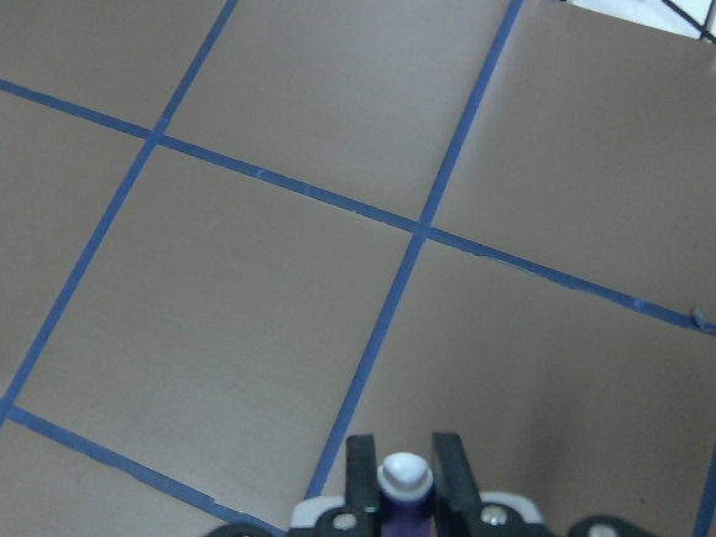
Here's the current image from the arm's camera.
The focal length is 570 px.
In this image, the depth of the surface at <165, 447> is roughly 41 cm.
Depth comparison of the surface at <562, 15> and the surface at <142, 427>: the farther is the surface at <562, 15>.
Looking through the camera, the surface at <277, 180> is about 47 cm away.
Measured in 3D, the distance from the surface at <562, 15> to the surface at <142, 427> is 48 cm.
